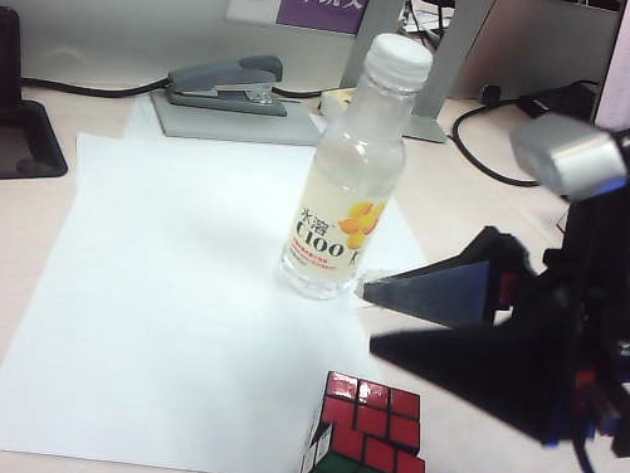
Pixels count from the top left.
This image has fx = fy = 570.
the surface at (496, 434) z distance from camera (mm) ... 414
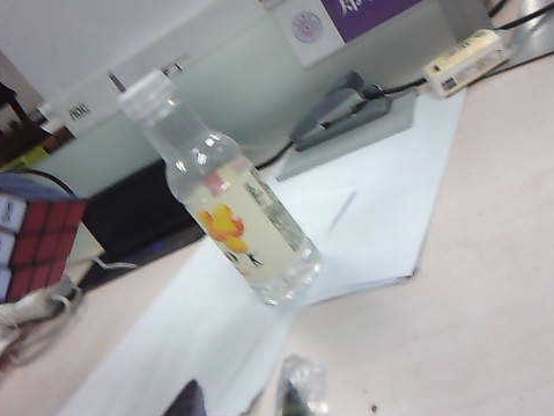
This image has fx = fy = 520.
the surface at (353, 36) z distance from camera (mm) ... 617
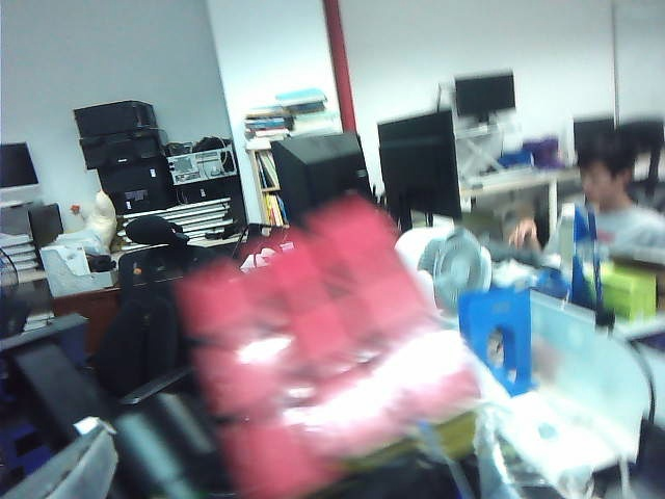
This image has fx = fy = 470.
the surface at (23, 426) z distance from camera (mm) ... 374
